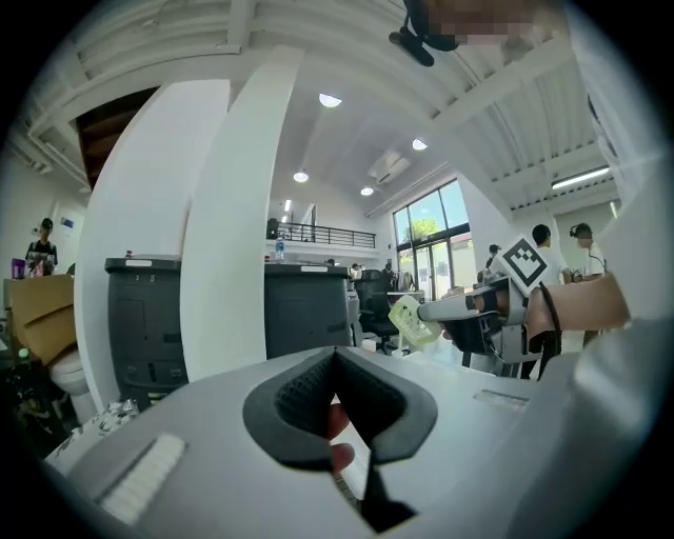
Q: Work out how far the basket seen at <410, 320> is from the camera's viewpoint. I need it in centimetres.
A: 23.4cm
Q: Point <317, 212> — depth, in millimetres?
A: 6094mm
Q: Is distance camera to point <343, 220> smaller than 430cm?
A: no
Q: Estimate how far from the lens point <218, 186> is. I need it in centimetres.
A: 35.2cm
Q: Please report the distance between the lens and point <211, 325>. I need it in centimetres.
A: 31.9cm
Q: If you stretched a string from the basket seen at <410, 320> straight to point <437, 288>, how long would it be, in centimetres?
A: 589.7cm
